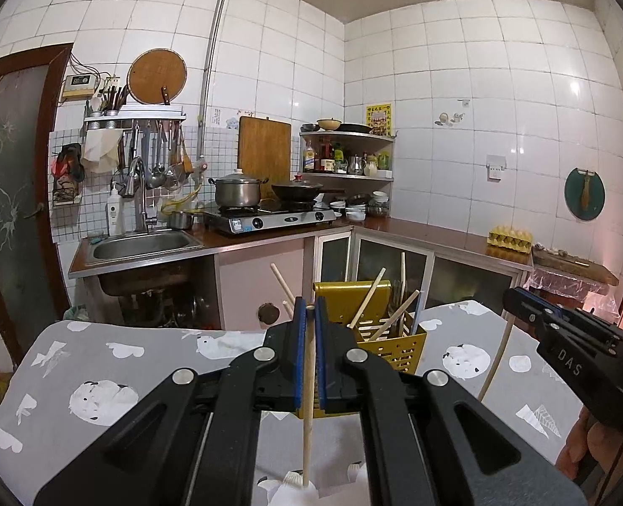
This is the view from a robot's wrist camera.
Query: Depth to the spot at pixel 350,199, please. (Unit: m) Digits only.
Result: 2.17
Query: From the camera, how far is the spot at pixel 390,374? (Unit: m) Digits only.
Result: 0.07
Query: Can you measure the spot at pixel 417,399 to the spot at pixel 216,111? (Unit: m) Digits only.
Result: 1.74
